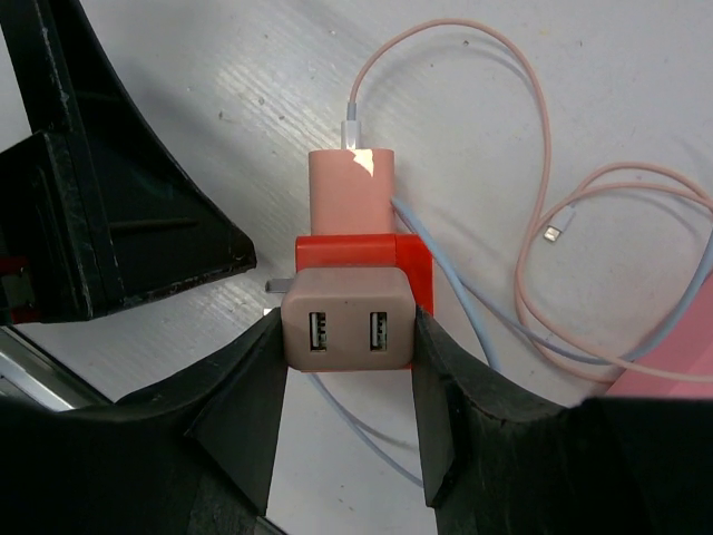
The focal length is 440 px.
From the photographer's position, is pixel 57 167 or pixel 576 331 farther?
pixel 576 331

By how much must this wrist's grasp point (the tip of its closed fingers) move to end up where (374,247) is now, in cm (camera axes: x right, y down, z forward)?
(0.9, -2.5, 1.8)

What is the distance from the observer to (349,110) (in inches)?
9.50

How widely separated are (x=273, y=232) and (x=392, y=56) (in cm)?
11.8

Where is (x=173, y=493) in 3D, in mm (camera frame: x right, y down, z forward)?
(-28, 33, 63)

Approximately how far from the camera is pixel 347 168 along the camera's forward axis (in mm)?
184

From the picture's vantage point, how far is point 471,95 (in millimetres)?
243

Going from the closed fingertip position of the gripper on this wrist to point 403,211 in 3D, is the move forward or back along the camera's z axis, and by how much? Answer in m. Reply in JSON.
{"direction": "forward", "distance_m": 0.038}

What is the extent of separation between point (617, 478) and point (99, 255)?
126 millimetres

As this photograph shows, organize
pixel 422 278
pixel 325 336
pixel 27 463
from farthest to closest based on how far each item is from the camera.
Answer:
pixel 422 278, pixel 325 336, pixel 27 463

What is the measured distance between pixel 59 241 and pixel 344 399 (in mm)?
170

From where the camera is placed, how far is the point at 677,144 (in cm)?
24.5

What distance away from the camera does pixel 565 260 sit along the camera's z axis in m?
0.246

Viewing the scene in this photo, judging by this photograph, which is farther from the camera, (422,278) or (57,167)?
(422,278)

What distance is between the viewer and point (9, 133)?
239 millimetres

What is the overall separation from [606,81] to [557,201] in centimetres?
7.3

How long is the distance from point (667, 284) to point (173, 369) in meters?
0.285

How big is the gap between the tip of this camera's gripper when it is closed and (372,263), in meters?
0.027

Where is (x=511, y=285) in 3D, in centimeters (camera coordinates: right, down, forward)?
(8.2, 1.2, 24.6)

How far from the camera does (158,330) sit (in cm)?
24.4

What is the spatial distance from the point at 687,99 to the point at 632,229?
0.261 feet

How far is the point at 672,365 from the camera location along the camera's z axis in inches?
8.33

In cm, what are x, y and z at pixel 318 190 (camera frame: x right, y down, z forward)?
(-2.0, -3.2, 18.7)

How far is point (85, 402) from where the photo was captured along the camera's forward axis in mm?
244

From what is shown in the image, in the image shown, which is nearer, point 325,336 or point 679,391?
point 325,336

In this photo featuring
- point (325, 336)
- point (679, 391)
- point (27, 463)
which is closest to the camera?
point (27, 463)

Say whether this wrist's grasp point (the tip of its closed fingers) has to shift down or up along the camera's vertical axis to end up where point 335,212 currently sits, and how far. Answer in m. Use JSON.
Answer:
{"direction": "up", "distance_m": 0.041}
